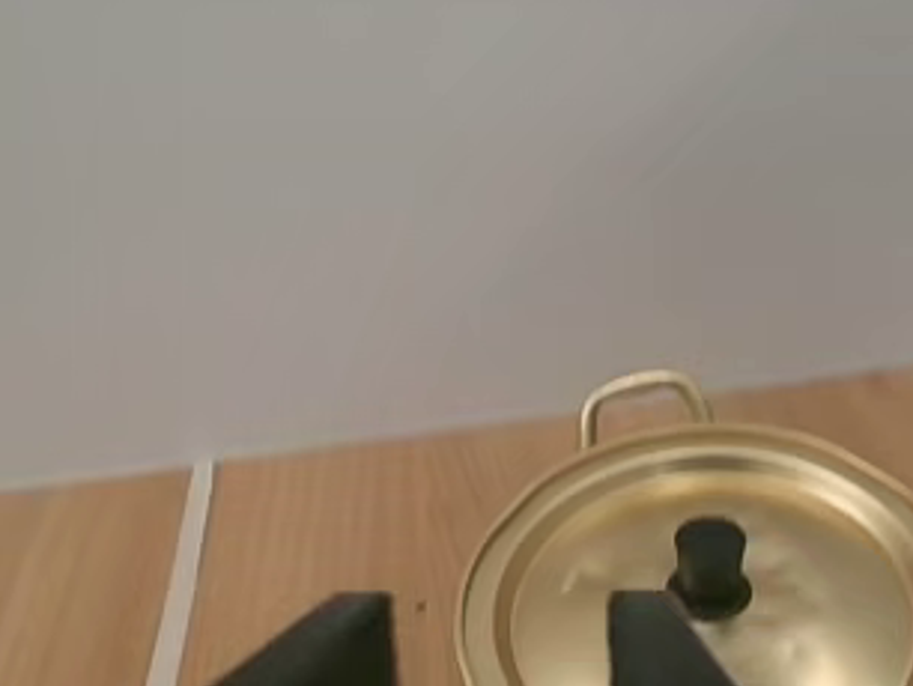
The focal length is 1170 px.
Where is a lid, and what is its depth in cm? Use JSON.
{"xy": [821, 583], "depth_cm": 38.2}
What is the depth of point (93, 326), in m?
0.518
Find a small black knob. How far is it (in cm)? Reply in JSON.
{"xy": [708, 577], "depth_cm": 36.0}
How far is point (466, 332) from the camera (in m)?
0.547
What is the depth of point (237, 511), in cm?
53.8
